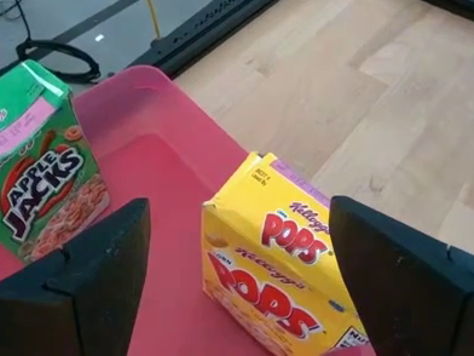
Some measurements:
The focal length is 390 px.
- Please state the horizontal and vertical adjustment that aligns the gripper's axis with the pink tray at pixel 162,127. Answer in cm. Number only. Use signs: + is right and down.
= -4.3, 4.4
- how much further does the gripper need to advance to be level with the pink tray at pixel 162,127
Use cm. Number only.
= 21.2
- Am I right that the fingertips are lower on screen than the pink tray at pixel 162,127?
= yes
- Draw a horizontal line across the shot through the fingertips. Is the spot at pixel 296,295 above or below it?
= below
